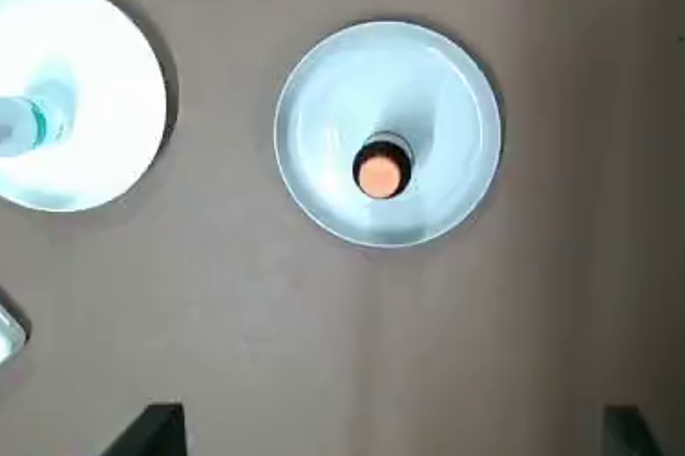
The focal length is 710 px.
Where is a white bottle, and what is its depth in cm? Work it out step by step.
Pixel: (8, 124)
Edge pixels: (8, 97), (8, 155)
Size in pixels = 155 − 97 = 58 px
Real size ≈ 4.3 cm
Distance = focal length × real size / size in pixels = 710 × 4.3 / 58 = 52.6 cm
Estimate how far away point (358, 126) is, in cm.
58.7
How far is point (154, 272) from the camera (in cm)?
60.8
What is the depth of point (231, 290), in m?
0.613
